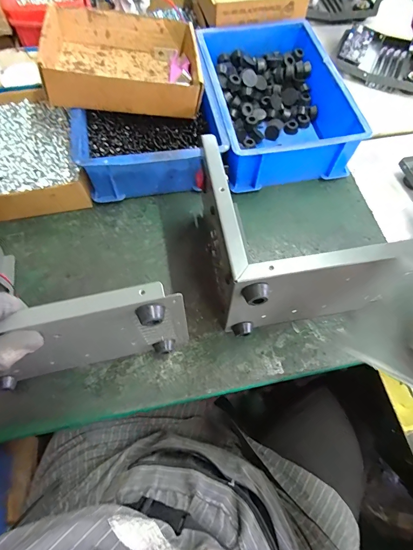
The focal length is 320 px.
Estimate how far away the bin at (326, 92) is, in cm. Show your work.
Opposite edges: (274, 22), (302, 181)
Physical size ~ 26.7 cm
Size in the image = sqrt((302 - 274)**2 + (181 - 22)**2) = 161 px
Depth = focal length * physical size / size in the image = 320 * 26.7 / 161 = 53.1 cm
